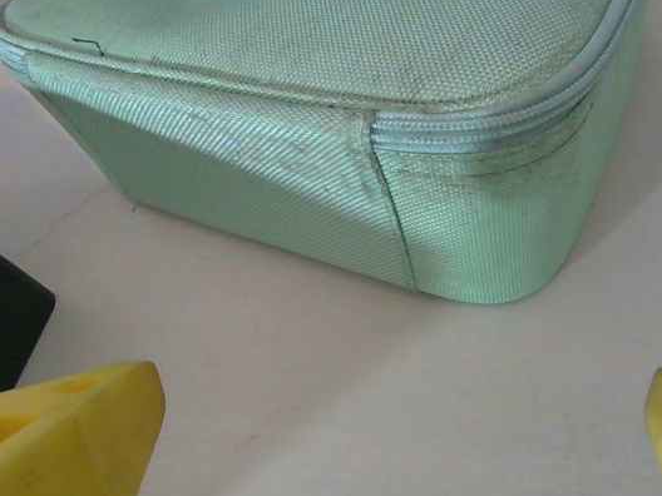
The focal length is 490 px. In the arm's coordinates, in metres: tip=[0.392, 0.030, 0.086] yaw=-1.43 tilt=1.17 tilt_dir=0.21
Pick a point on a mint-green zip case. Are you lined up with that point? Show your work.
Mint-green zip case: pixel (364, 75)
Where the gripper would land if lowered straight down: (442, 477)
Offset right in the picture ~ -0.009 m
Offset up in the picture ~ 0.083 m
Picture right, in the arm's axes = (cos(yaw), sin(yaw)) = (cos(-1.43), sin(-1.43)) = (0.140, -0.990)
Picture up, in the arm's axes = (-sin(yaw), cos(yaw)) = (0.990, 0.140)
Move = offset right * picture right + offset up * picture up = -0.009 * (0.140, -0.990) + 0.083 * (0.990, 0.140) = (0.081, 0.021) m
Goal = tip + move = (0.392, 0.030) + (0.081, 0.021) = (0.473, 0.051) m
Distance to move = sqrt(0.081**2 + 0.021**2) = 0.084 m
Lined up (within 0.02 m)? 0.084 >= 0.02, so no
